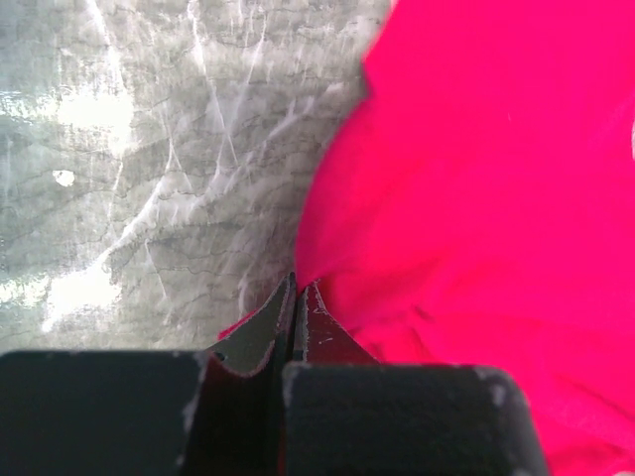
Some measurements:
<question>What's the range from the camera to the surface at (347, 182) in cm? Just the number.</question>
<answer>17.7</answer>
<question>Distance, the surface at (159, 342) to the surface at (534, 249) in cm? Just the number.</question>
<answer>20.1</answer>
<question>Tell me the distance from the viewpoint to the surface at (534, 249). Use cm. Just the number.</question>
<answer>21.3</answer>
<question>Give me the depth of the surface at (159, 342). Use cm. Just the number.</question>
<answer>18.2</answer>
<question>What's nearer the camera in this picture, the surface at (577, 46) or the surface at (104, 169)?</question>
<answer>surface at (104, 169)</answer>
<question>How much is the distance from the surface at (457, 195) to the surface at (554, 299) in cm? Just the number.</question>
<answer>8.6</answer>
